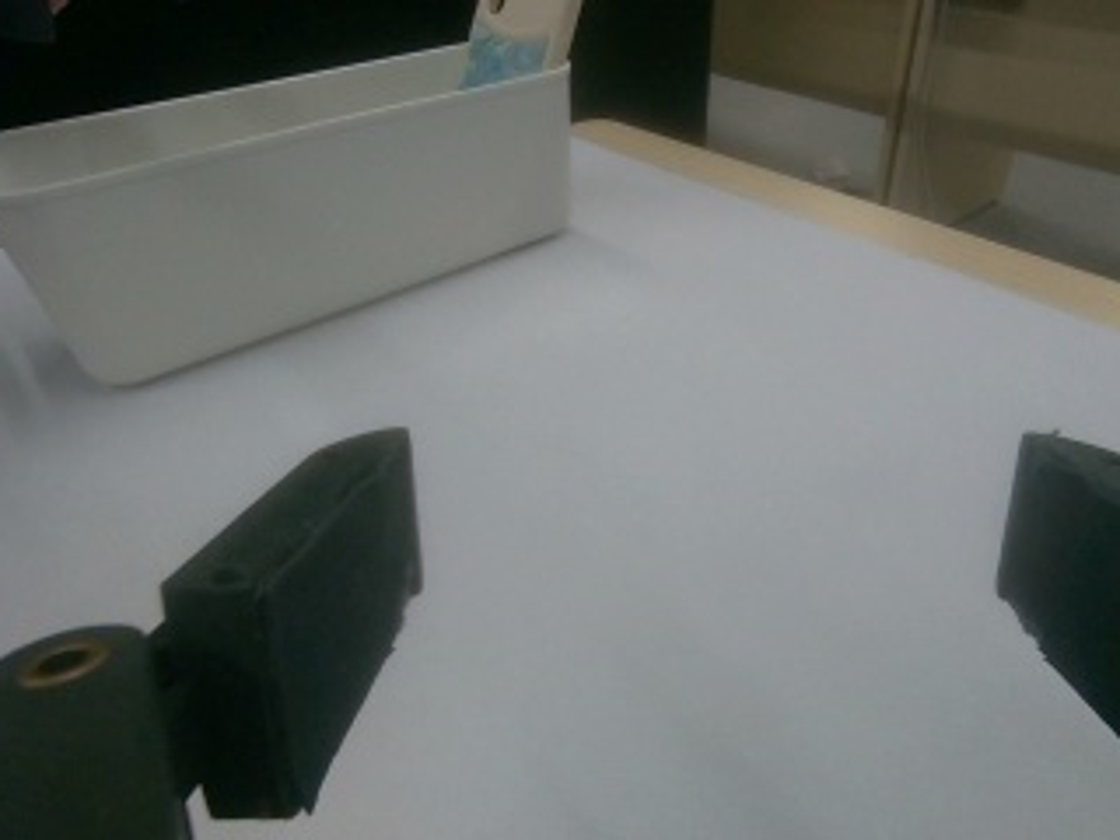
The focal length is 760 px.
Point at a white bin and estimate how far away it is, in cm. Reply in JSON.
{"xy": [211, 218], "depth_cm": 32.5}
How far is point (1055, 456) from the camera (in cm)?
8.3
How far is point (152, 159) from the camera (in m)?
0.379
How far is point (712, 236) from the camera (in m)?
0.456
